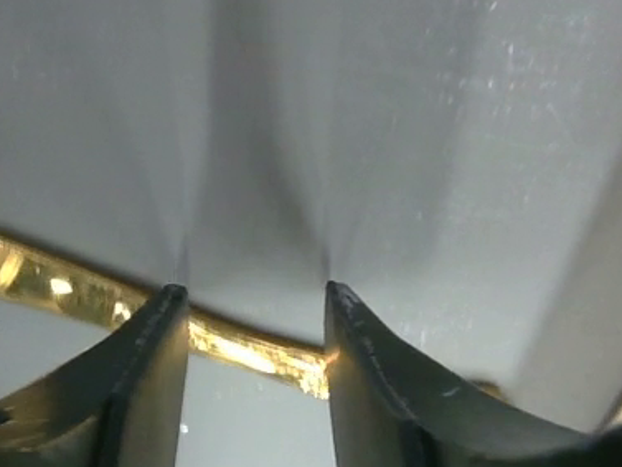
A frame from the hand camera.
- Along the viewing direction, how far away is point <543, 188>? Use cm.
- 14.4 cm or so.
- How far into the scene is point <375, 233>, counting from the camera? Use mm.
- 148 mm.
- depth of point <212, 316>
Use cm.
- It's 16.0 cm away.
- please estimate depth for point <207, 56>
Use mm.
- That's 118 mm.
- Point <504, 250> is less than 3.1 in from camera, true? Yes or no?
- no
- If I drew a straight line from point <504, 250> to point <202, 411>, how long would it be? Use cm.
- 9.4 cm or so.
